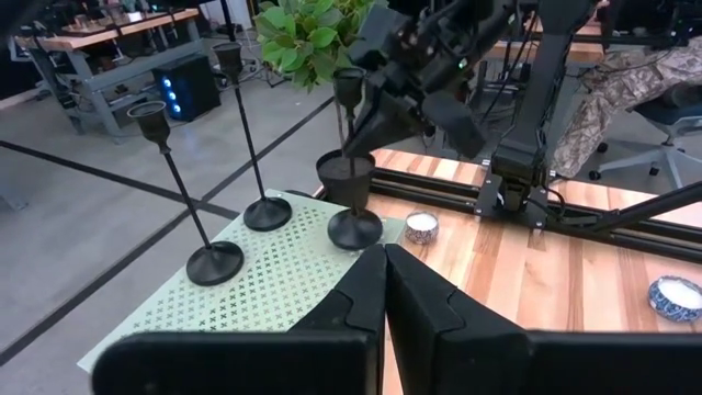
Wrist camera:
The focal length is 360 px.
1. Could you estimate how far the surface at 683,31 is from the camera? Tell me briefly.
Roughly 1.62m from the viewpoint.
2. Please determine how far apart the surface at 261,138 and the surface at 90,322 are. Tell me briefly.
About 1.92m, straight-line.
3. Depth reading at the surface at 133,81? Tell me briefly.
Approximately 3.81m.
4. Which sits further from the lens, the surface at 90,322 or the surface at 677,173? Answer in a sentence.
The surface at 677,173 lies farther out.
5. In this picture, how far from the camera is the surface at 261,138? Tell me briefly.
About 3.17m from the camera.
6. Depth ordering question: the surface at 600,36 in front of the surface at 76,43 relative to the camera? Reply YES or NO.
YES
